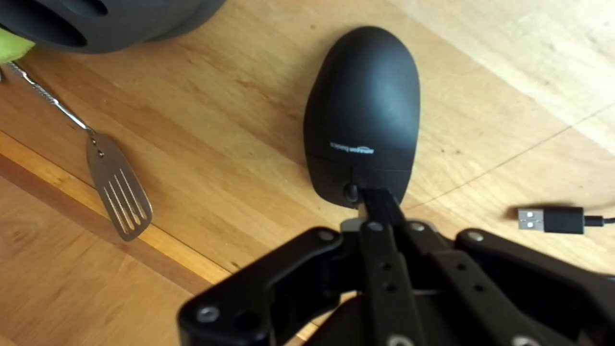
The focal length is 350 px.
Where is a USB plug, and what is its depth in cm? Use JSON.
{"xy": [552, 219], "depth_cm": 18.8}
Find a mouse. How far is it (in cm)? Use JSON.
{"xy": [362, 100], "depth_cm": 16.2}
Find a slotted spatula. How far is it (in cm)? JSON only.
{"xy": [119, 187], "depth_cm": 29.0}
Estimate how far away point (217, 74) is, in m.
0.22
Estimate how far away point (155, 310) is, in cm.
32.7
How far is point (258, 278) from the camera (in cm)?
9.8
